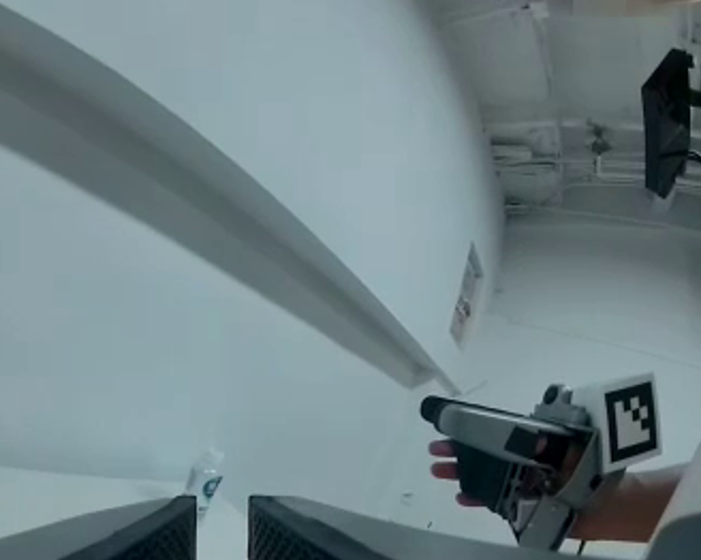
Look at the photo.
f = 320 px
Point 48,131 is more remote from the camera than point 7,150 by 2.4 in.
Point 325,477 is more remote from the camera than point 92,266 by 30.4 in.
Point 197,249 is at a depth of 27.4 in.
